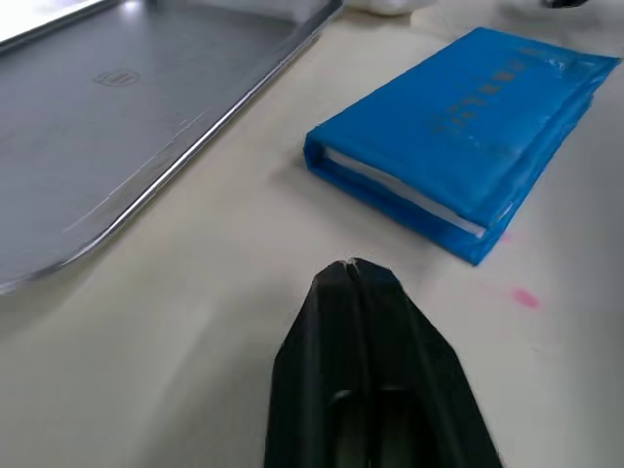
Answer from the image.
* **viewer distance to pixel (x=534, y=212):** 0.171 meters
* **greater camera distance (pixel (x=201, y=166), pixel (x=465, y=154)):** pixel (x=201, y=166)
* **viewer distance to pixel (x=158, y=172):** 0.166 meters
* **closest between pixel (x=152, y=347) and pixel (x=207, y=267):** pixel (x=152, y=347)
* **pixel (x=207, y=267)–pixel (x=465, y=154) distance:** 0.112 meters
* **range pixel (x=201, y=166) to pixel (x=152, y=347):** 0.091 meters
* **pixel (x=468, y=393) camera range:** 0.060 meters
